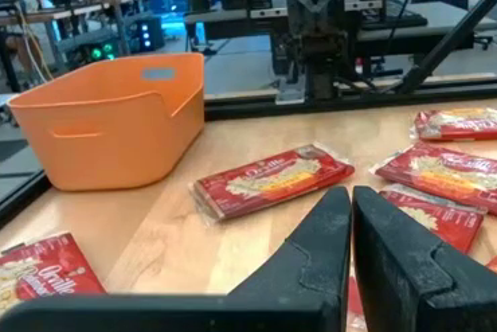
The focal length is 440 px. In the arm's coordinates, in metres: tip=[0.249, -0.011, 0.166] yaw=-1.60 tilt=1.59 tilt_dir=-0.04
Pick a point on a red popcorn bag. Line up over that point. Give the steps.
Red popcorn bag: at (40, 270)
Spot straight below the gripper: below the image
Gap right in the image ≈ -0.258 m
Gap up in the image ≈ 0.213 m
Image right, in the arm's axes = (cos(yaw), sin(yaw)) = (cos(-1.60), sin(-1.60)) = (-0.029, -1.000)
Image up, in the arm's axes = (-sin(yaw), cos(yaw)) = (1.000, -0.029)
Move = gap right * image right + gap up * image up = -0.258 * (-0.029, -1.000) + 0.213 * (1.000, -0.029) = (0.220, 0.252) m
New position = tip + move = (0.249, -0.011) + (0.220, 0.252) = (0.469, 0.241) m
Length of the move = sqrt(0.220^2 + 0.252^2) = 0.335 m
Lined up already (within 0.02 m)? 0.335 >= 0.02, so no
